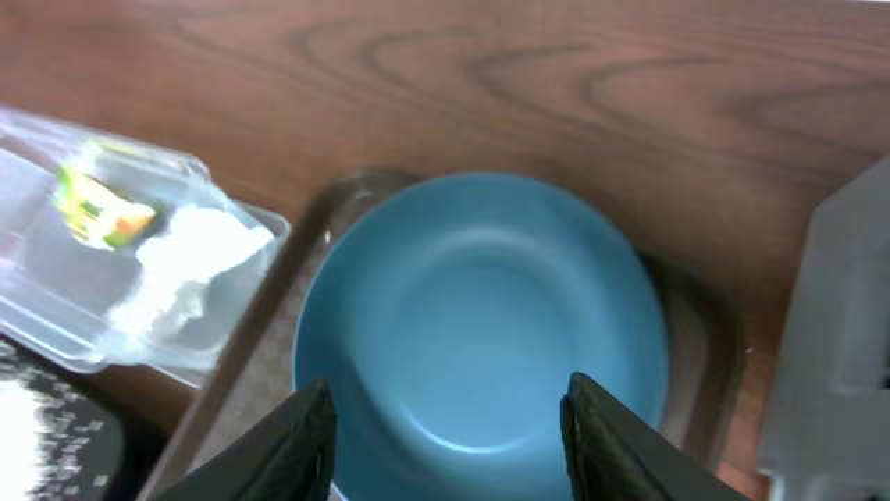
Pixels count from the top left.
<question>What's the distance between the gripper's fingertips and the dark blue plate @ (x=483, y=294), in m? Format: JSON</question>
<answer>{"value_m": 0.203}</answer>
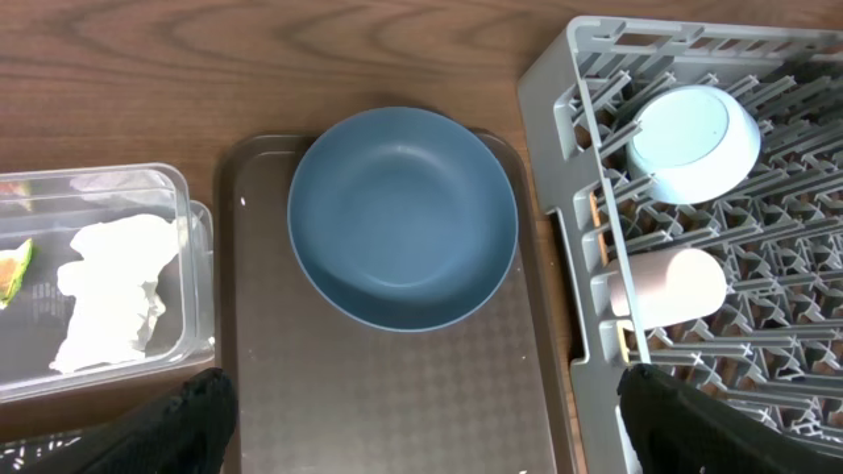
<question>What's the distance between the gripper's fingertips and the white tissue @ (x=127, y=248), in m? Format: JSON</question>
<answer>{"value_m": 0.328}</answer>
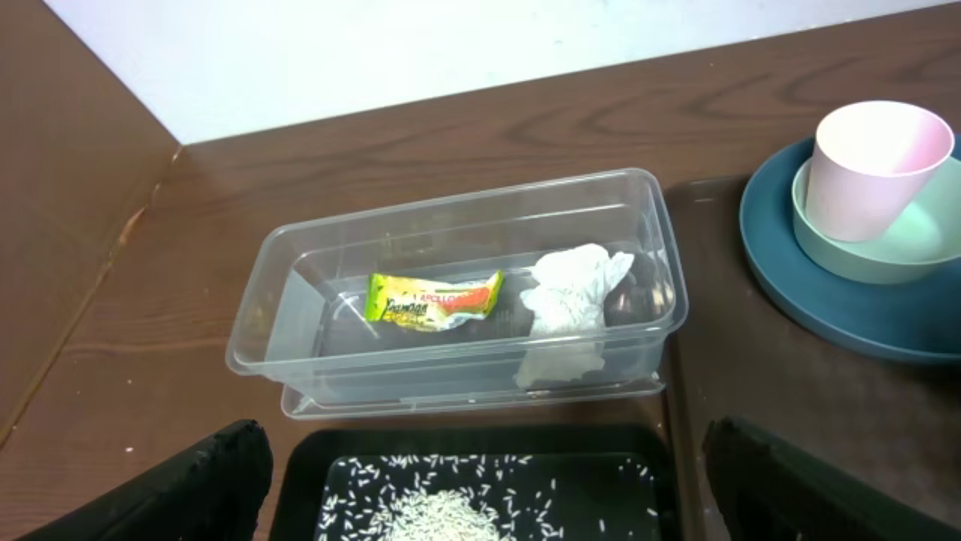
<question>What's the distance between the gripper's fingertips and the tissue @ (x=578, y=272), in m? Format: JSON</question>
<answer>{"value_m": 0.311}</answer>
